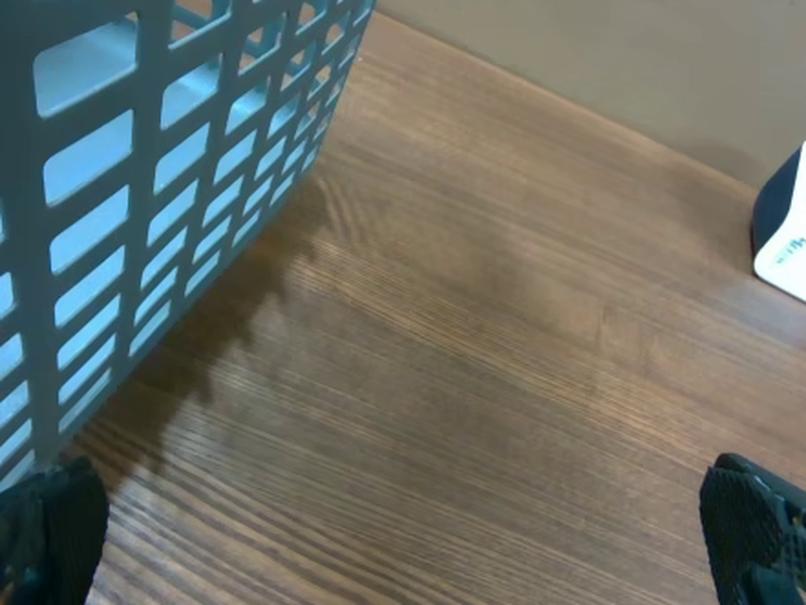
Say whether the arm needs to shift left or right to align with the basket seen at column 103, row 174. Left.
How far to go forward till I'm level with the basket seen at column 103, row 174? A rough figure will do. 2 inches.
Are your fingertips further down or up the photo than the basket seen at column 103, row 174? Down.
